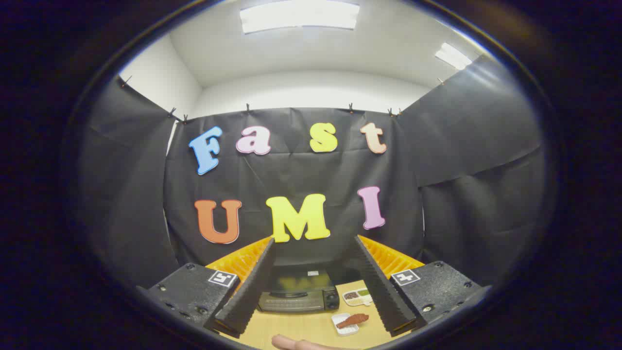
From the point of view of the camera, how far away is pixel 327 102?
1.578 meters

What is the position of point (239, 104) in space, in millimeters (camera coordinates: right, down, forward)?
(-901, -1006, 1504)

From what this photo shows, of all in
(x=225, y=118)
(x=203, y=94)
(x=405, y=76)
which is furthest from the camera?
(x=405, y=76)

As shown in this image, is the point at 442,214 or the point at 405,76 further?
the point at 405,76

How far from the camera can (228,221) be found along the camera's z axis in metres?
0.760

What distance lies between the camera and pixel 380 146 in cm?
106.1

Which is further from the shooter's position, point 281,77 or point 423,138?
point 281,77

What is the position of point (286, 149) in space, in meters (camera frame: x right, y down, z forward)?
(-0.179, -0.201, 0.959)

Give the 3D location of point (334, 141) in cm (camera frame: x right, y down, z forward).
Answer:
(12.9, -28.1, 103.0)

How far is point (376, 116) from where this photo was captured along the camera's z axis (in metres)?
1.151

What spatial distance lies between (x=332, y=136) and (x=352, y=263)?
3.164ft

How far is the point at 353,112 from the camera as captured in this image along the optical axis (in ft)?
3.765

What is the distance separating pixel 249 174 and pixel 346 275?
3.054ft

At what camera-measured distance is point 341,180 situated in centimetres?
95.8

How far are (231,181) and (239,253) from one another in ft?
2.794

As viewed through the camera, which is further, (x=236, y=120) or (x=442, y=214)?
(x=236, y=120)

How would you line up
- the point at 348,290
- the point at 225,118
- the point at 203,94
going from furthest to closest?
the point at 203,94 > the point at 225,118 > the point at 348,290

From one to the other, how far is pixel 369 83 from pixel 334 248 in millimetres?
2283

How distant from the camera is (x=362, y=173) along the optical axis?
986mm

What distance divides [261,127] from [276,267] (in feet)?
3.311

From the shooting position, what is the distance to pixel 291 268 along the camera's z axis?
74.7 cm

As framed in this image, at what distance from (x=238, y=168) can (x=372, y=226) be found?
2.980ft

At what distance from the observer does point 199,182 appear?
776 millimetres
